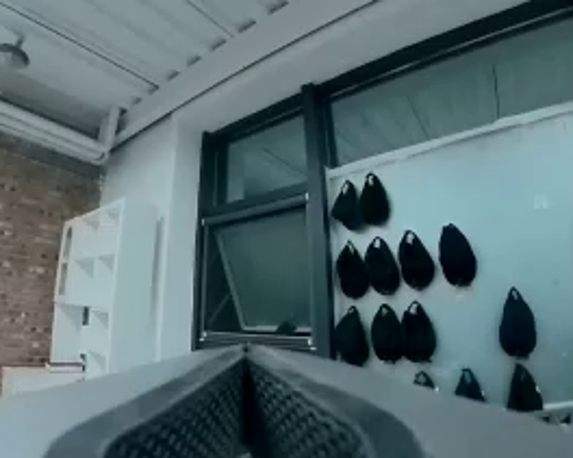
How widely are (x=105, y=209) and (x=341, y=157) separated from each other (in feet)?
5.088

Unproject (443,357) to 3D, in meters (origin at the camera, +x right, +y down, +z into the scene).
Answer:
(0.692, 0.569, 1.373)

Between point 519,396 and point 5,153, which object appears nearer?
point 519,396

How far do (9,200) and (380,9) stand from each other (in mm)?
2889

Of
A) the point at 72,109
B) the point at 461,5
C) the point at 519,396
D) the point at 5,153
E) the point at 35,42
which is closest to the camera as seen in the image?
the point at 519,396

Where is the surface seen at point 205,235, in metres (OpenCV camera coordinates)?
(-0.560, 0.050, 2.232)

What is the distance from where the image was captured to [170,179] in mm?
2134

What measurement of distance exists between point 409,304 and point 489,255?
41.9cm

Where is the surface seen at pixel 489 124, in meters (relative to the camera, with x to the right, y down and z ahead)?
(0.968, -0.466, 1.395)

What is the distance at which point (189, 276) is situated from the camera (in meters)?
2.134

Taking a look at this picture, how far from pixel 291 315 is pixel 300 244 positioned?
0.448m

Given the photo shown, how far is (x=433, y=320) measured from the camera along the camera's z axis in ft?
4.697

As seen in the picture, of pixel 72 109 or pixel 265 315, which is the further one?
pixel 72 109

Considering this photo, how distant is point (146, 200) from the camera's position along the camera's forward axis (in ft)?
7.404

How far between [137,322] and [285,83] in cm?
169.8

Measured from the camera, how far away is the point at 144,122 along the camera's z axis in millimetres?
2414

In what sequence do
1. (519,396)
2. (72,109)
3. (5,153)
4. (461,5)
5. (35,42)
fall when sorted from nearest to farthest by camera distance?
(519,396) < (461,5) < (35,42) < (5,153) < (72,109)

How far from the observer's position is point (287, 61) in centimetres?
173.6

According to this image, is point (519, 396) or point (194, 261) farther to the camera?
point (194, 261)

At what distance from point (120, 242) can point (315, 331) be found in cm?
117.8

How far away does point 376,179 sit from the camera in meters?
1.675

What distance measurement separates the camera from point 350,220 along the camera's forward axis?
1672 mm

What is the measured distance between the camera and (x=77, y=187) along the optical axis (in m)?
2.583
